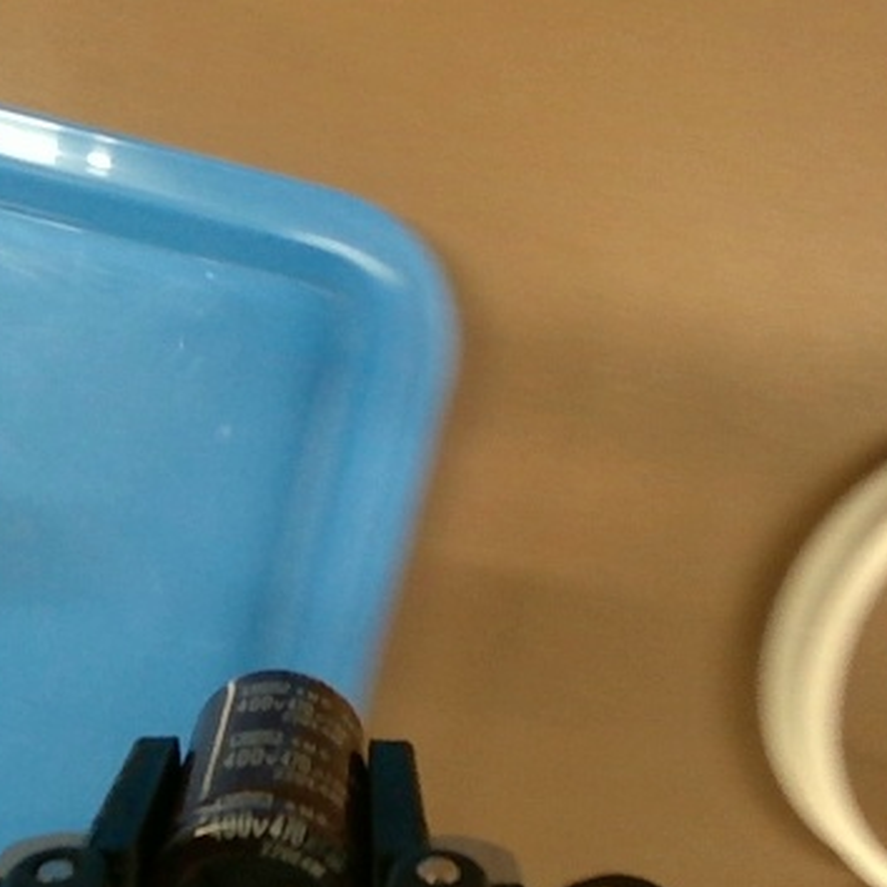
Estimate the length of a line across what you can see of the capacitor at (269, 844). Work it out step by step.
Physical size ≈ 2.6 cm
Edge pixels: (168, 831), (366, 857)
Size in the image = √((366 − 168)² + (857 − 831)²) = 200 px
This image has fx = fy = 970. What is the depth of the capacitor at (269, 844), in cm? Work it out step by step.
Distance from the camera = focal length × physical size ÷ size in the image = 970 × 2.6 ÷ 200 = 12.6 cm
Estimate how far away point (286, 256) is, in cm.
25.1
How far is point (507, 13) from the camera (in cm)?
25.6
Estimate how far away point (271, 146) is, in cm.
26.0
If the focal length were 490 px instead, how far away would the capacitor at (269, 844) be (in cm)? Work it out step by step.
Distance from the camera = focal length × physical size ÷ size in the image = 490 × 2.6 ÷ 200 = 6.4 cm
